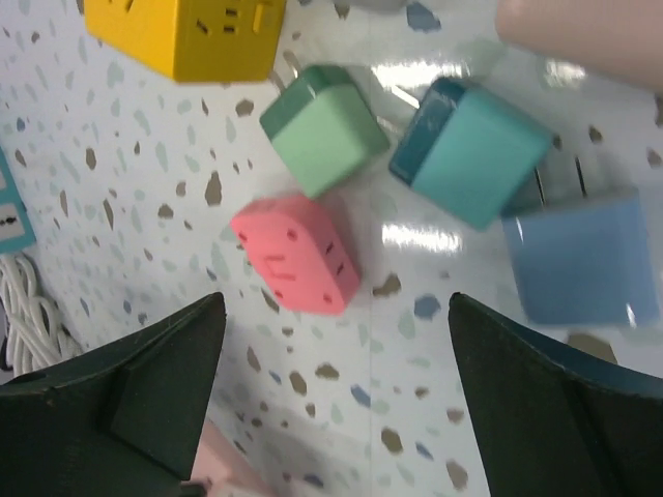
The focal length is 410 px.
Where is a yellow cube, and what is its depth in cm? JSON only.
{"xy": [186, 31], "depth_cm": 15.3}
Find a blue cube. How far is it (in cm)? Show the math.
Position in the image: (585, 260)
Opposite edges: (569, 204), (597, 324)
Size in pixels = sqrt((597 - 569)^2 + (324 - 204)^2) = 123 px
True size ≈ 4.2 cm
Depth = focal length * true size / size in pixels = 410 * 4.2 / 123 = 14.0 cm
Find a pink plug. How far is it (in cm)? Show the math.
Position in the image: (294, 254)
Opposite edges: (269, 198), (330, 315)
Size in pixels = sqrt((330 - 269)^2 + (315 - 198)^2) = 132 px
True size ≈ 6.8 cm
Depth = focal length * true size / size in pixels = 410 * 6.8 / 132 = 21.1 cm
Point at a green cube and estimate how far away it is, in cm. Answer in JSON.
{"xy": [322, 130], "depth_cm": 16.6}
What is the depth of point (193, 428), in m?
0.118
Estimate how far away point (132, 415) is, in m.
0.085
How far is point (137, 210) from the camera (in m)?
0.309
